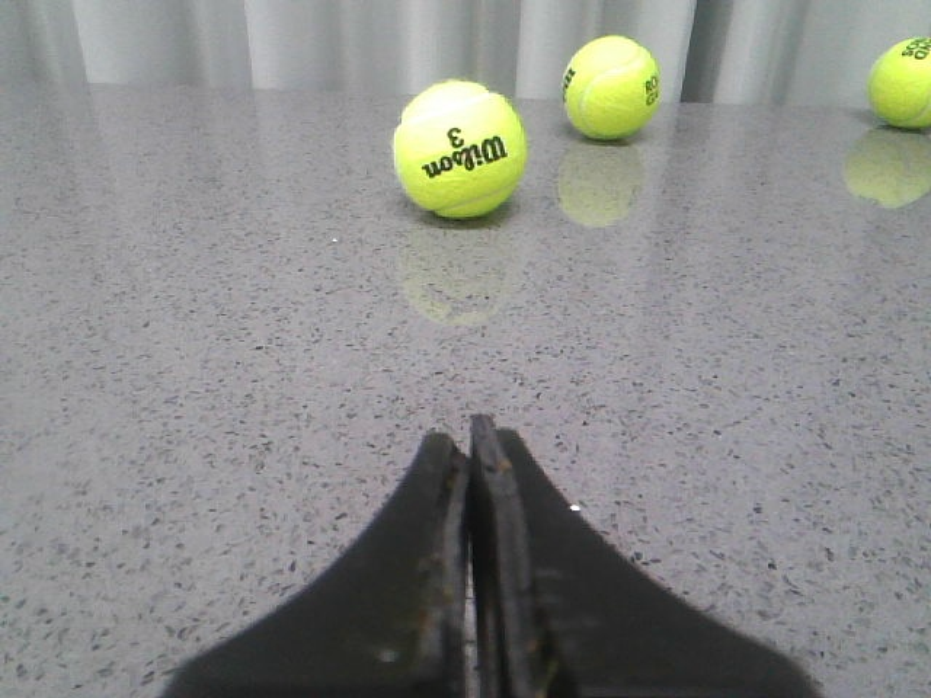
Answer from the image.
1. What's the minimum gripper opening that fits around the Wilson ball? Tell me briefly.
65 millimetres or so.
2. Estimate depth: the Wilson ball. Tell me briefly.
Roughly 328 millimetres.
